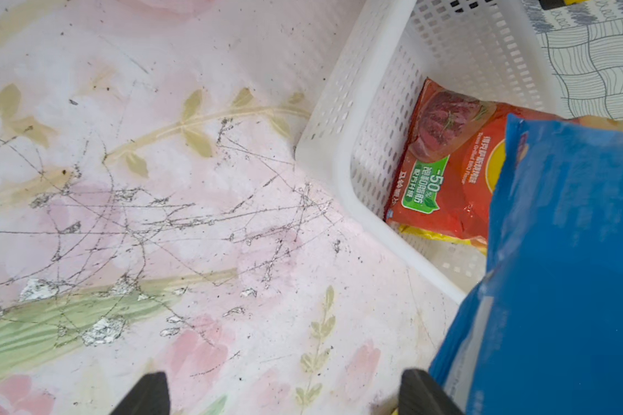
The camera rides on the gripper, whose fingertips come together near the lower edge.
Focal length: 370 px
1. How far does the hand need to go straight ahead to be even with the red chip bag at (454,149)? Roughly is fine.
Projected onto the approach axis, the distance from the fingertips to the red chip bag at (454,149) comes to 29 cm.
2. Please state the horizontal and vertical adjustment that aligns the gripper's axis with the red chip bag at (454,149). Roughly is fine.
The alignment correction needed for the red chip bag at (454,149) in the gripper's own frame is 17 cm to the right and 5 cm down.
